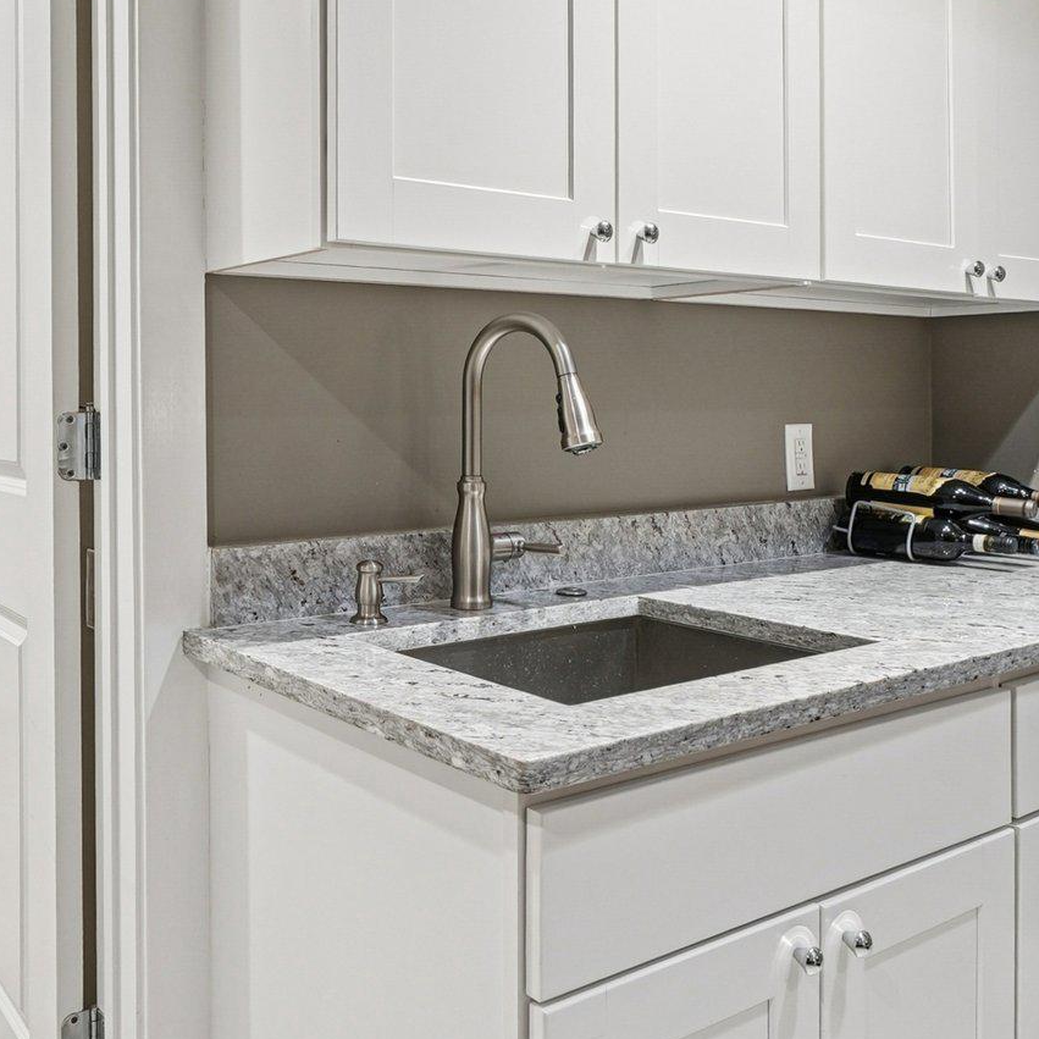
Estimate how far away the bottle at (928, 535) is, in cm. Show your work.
Opposite edges: (832, 524), (1021, 550)
Physical span ~ 35.0 cm
Apparent span = sqrt((1021 - 832)**2 + (550 - 524)**2) = 191 px
Focal length ~ 1110 px
Distance = focal length * physical span / apparent span = 1110 * 35.0 / 191 = 203.4 cm
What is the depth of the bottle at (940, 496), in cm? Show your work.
Opposite edges: (845, 486), (1032, 498)
Physical span ~ 33.0 cm
Apparent span = sqrt((1032 - 845)**2 + (498 - 486)**2) = 187 px
Distance = focal length * physical span / apparent span = 1110 * 33.0 / 187 = 195.9 cm
